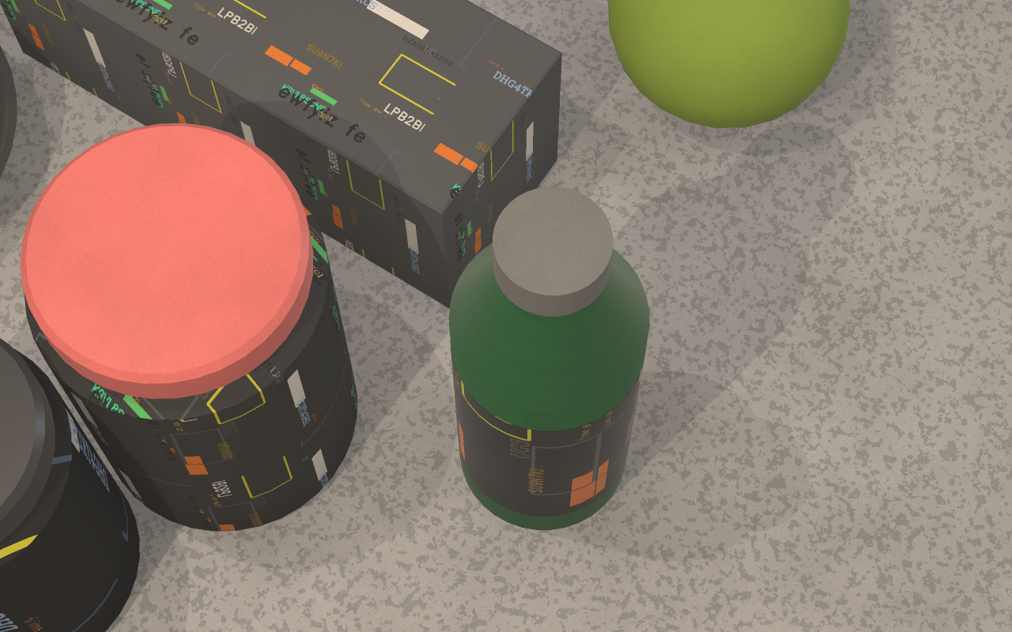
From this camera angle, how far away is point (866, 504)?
592 millimetres

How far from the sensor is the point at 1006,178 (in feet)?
2.095

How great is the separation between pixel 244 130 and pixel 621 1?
13.1cm

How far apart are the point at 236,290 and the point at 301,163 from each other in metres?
0.115

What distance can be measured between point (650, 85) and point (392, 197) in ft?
0.339

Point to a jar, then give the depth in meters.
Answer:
(193,323), 0.477 meters

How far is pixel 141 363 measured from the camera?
47.2 cm

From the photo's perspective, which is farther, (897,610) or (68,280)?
(897,610)

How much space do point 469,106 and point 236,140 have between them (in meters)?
0.094

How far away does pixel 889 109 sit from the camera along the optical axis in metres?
0.649

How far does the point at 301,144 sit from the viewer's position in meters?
0.573

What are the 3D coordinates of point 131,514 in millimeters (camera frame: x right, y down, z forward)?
(-118, 63, 577)

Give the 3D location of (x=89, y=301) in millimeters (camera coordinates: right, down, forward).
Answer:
(-109, -4, 479)

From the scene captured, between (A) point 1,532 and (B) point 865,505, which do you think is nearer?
(A) point 1,532

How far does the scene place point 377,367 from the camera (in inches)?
24.06

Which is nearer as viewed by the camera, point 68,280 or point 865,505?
point 68,280

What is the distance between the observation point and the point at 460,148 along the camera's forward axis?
1.841ft

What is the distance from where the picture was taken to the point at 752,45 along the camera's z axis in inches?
23.08
